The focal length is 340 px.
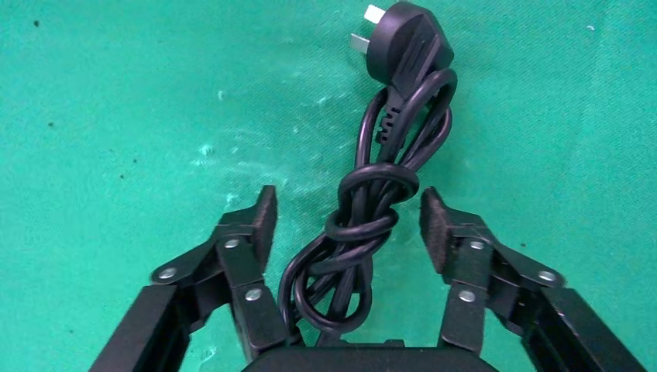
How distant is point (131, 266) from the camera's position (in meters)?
0.163

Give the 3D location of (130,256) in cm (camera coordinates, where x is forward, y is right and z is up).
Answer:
(16.2, -9.6, -3.2)

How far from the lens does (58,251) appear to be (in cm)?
16.2

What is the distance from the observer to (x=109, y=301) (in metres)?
0.166

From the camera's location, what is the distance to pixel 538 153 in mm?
158

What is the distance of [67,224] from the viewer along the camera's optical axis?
159mm

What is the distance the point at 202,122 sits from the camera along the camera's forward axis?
0.151m

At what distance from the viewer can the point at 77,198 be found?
0.515 feet

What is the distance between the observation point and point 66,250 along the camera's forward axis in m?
0.161

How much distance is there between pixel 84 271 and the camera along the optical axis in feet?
0.536
